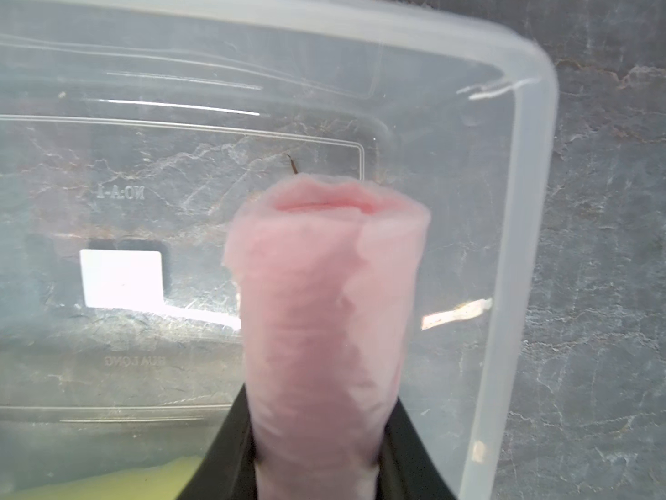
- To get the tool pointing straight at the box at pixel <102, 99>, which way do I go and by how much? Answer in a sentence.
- In the wrist camera view, aligning the jaws with the box at pixel <102, 99> takes a move of 10.4 cm to the left and 7.2 cm up.
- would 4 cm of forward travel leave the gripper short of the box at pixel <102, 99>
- Yep
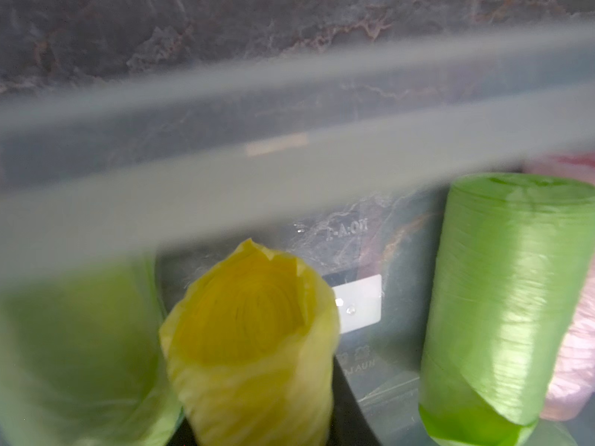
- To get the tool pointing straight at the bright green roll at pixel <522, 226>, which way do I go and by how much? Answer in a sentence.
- In the wrist camera view, aligning the jaws with the bright green roll at pixel <522, 226> takes a move of 10.0 cm to the right and 3.9 cm up.
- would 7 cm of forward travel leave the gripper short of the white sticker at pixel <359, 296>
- Nope
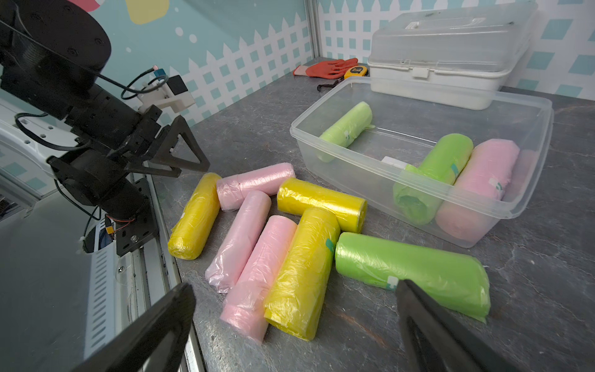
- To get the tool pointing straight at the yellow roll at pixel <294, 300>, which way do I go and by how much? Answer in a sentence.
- In the wrist camera view, aligning the jaws with the yellow roll at pixel <294, 300> takes a move of 0.0 cm to the right and 10.6 cm down.
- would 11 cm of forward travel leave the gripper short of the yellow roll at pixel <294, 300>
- Nope
